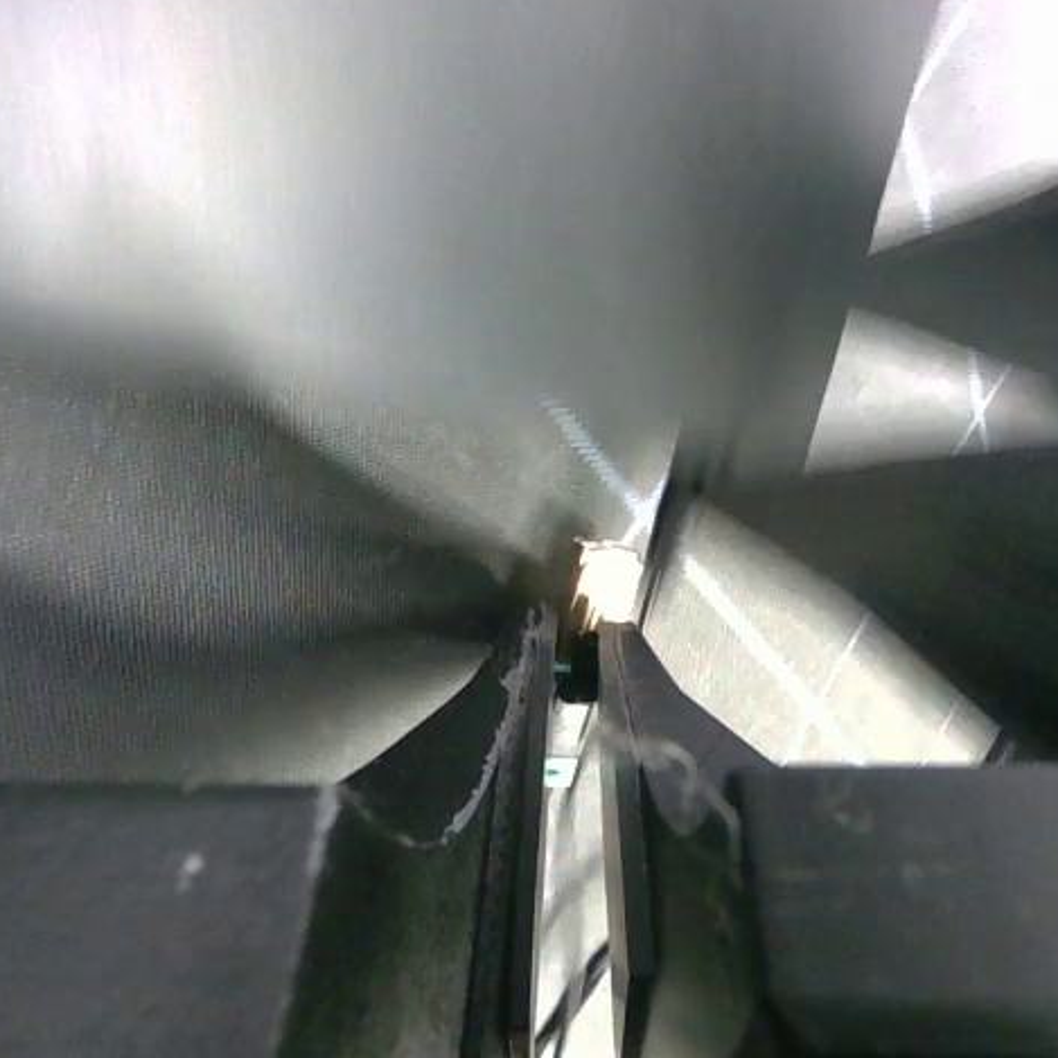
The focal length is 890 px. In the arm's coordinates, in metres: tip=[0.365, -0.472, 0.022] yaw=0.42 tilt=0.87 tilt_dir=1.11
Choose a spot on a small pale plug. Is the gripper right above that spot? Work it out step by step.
Small pale plug: at (605, 580)
Where the gripper would land: (544, 616)
Gap right in the image ~ 0.010 m
Gap up in the image ~ 0.005 m
Image right, in the arm's axes = (cos(yaw), sin(yaw)) = (cos(0.42), sin(0.42)) = (0.913, 0.408)
Image up, in the arm's axes = (-sin(yaw), cos(yaw)) = (-0.408, 0.913)
Move = gap right * image right + gap up * image up = 0.010 * (0.913, 0.408) + 0.005 * (-0.408, 0.913) = (0.007, 0.009) m
Target = tip + move = (0.365, -0.472) + (0.007, 0.009) = (0.372, -0.463) m
Distance to move = sqrt(0.007**2 + 0.009**2) = 0.011 m
Lined up (within 0.02 m)? 0.011 < 0.02, so yes
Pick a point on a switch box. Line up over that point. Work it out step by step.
Switch box: at (431, 247)
Where the gripper would land: (544, 616)
Gap right in the image ~ -0.021 m
Gap up in the image ~ 0.063 m
Image right, in the arm's axes = (cos(yaw), sin(yaw)) = (cos(0.42), sin(0.42)) = (0.913, 0.408)
Image up, in the arm's axes = (-sin(yaw), cos(yaw)) = (-0.408, 0.913)
Move = gap right * image right + gap up * image up = -0.021 * (0.913, 0.408) + 0.063 * (-0.408, 0.913) = (-0.045, 0.049) m
Target = tip + move = (0.365, -0.472) + (-0.045, 0.049) = (0.320, -0.423) m
Distance to move = sqrt((-0.045)**2 + 0.049**2) = 0.067 m
Lined up to begin with (within 0.02 m)? 0.067 >= 0.02, so no
